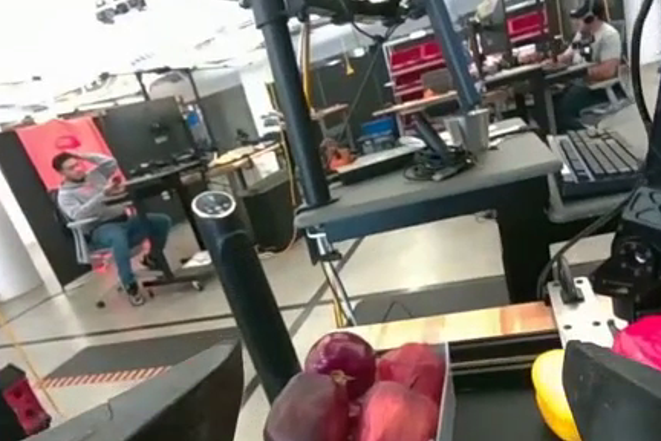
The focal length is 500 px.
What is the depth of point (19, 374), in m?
2.431
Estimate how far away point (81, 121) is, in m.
4.677
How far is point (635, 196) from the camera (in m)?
0.437
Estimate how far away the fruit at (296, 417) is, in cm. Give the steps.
Real size ≈ 6.1 cm
Edge pixels: (268, 417), (348, 417)
Size in the image = 348 − 268 = 80 px
Distance from the camera = focal length × real size / size in the image = 500 × 6.1 / 80 = 38.1 cm
